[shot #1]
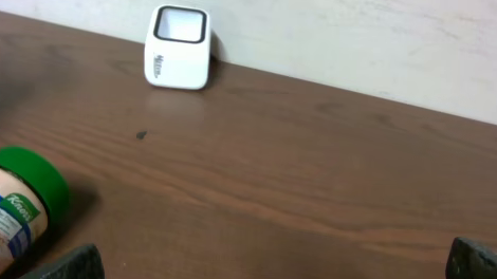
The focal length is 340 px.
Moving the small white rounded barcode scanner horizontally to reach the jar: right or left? Left.
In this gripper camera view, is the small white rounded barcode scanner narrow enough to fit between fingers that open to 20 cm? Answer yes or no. Yes.
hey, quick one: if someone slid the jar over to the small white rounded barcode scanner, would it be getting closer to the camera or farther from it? Farther.
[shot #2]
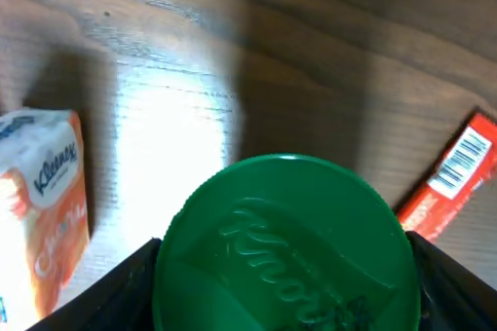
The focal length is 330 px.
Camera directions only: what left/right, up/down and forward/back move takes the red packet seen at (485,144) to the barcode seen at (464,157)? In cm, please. 1.0 cm to the left, 0.6 cm down, 0.0 cm back.
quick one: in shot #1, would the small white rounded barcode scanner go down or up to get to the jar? Down.
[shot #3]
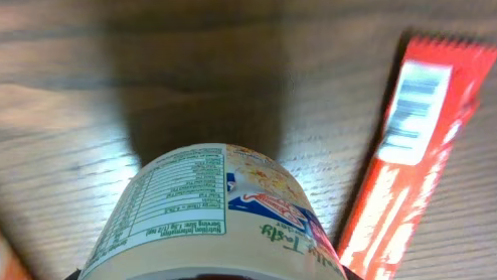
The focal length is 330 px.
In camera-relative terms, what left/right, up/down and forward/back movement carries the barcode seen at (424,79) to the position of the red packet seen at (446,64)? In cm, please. 0.7 cm to the right, 0.4 cm up, 0.1 cm back.
